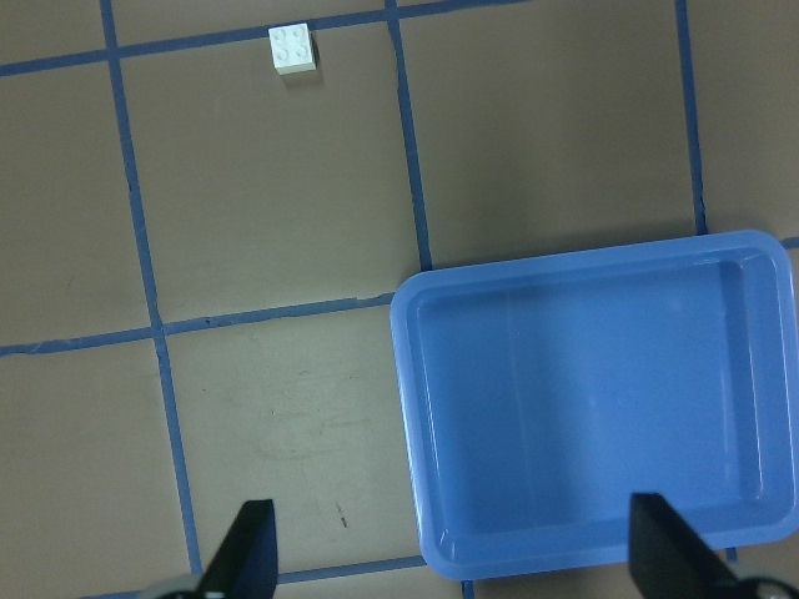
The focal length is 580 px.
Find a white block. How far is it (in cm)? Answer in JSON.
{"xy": [292, 50], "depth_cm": 47.3}
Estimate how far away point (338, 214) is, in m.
0.502
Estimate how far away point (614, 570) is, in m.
0.521
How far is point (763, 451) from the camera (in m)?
0.507
